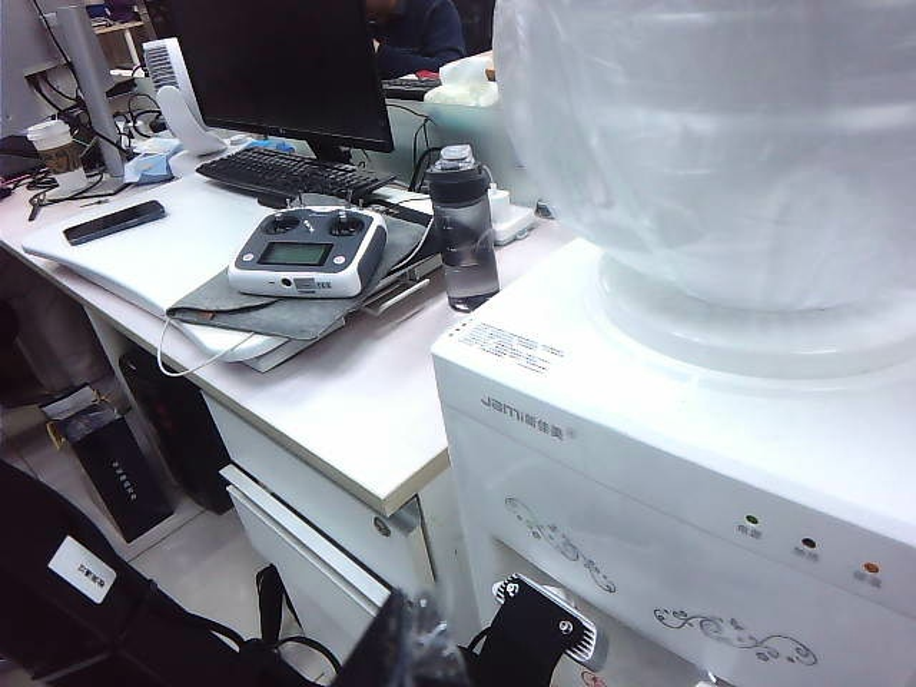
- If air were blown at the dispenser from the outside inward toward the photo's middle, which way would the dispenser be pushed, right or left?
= left
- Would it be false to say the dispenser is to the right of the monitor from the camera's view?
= no
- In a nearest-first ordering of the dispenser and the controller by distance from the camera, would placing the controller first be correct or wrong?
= wrong
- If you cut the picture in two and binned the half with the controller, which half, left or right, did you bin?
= left
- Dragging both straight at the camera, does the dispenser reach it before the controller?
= yes
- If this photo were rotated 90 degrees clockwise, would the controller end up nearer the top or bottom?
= top
